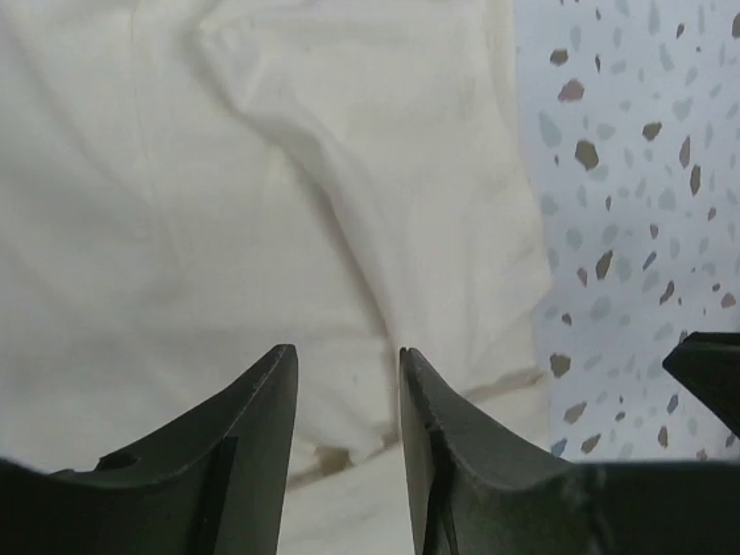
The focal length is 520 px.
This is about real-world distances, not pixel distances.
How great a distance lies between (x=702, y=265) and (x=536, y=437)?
0.187 m

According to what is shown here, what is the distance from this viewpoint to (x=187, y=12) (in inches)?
7.55

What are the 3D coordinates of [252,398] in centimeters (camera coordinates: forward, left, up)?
(10.1, 2.3, -2.4)

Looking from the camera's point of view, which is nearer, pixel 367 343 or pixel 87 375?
pixel 87 375

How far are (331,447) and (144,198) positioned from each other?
0.140m

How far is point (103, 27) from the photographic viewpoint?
0.180m

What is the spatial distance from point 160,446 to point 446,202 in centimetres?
20.3

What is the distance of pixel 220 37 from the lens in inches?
7.76

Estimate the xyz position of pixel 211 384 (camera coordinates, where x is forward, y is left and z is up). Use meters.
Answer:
(0.217, 0.066, -0.045)

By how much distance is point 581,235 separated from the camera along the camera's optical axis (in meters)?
0.308

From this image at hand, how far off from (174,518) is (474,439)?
0.153ft

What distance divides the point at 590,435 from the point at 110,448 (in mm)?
286

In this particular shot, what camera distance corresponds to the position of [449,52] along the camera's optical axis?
246 mm

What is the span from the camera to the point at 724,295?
39.2cm

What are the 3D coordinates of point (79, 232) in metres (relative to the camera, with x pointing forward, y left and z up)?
(0.186, 0.105, 0.016)

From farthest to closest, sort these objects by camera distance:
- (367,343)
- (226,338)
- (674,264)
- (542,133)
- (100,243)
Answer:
(674,264) → (542,133) → (367,343) → (226,338) → (100,243)

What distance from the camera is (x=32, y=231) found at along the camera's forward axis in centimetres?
17.9

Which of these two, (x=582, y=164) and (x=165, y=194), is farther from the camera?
(x=582, y=164)

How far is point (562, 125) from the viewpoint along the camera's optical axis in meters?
0.289

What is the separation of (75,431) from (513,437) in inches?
6.99

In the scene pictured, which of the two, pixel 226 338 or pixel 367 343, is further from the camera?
pixel 367 343

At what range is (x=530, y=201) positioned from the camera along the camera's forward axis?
11.22 inches

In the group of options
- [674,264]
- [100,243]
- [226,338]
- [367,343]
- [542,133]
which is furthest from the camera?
[674,264]
